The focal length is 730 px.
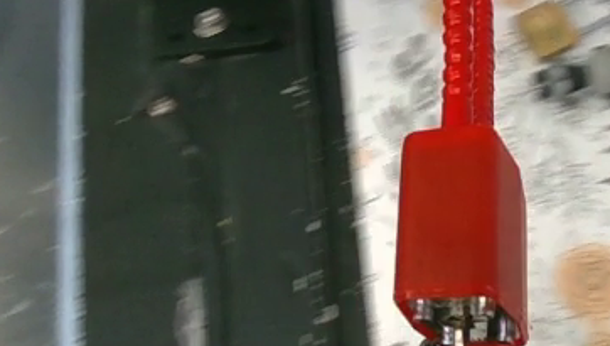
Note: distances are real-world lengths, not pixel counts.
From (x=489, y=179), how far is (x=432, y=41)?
1.031 feet

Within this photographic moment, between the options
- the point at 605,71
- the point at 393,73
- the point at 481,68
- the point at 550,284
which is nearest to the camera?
the point at 481,68

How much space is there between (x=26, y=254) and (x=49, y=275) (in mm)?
18

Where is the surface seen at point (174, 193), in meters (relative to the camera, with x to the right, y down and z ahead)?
(-0.065, 0.012, 0.403)

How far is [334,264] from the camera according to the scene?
0.377 metres

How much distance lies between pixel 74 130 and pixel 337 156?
14.0cm

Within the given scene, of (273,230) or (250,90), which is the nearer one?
(273,230)

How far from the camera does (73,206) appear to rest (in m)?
0.411

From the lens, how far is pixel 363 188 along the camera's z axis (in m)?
0.389

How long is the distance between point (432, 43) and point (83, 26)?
193 millimetres

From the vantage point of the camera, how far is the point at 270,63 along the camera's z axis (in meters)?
0.425

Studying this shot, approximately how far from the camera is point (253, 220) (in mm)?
391

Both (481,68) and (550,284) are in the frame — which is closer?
(481,68)

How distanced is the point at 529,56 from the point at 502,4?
1.44 inches

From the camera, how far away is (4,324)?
1.288 feet

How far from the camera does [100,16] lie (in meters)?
0.454

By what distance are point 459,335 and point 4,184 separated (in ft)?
1.154

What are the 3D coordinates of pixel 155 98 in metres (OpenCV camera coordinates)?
(-0.076, -0.038, 0.426)

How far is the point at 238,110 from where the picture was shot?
16.42 inches

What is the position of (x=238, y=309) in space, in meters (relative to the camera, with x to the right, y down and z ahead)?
(-0.032, 0.068, 0.374)

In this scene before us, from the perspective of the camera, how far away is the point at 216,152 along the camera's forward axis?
40.9cm

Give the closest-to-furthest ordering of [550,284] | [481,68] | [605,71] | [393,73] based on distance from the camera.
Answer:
[481,68] → [550,284] → [605,71] → [393,73]

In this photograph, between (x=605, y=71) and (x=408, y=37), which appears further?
(x=408, y=37)
